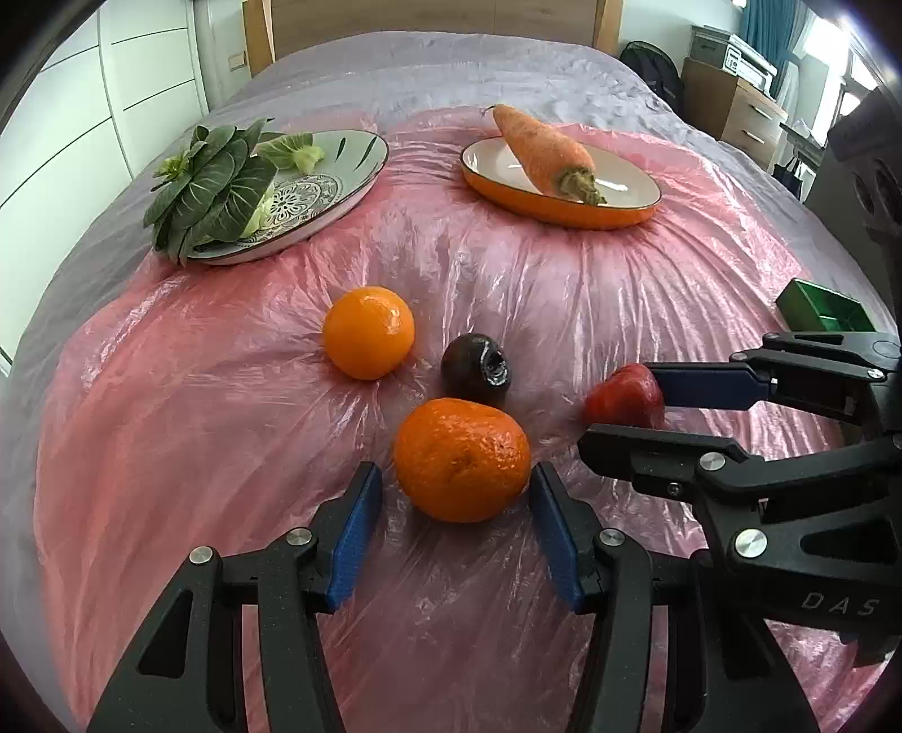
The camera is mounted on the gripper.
Measured against the small orange @ (368,333), the apple falls to the right in the image.
With respect to the big orange @ (461,460), the apple is positioned to the right in the frame.
Measured against the plum, the apple falls to the right in the image.
The vertical direction in the picture that takes the small orange @ (368,333) to the big orange @ (461,460) is down.
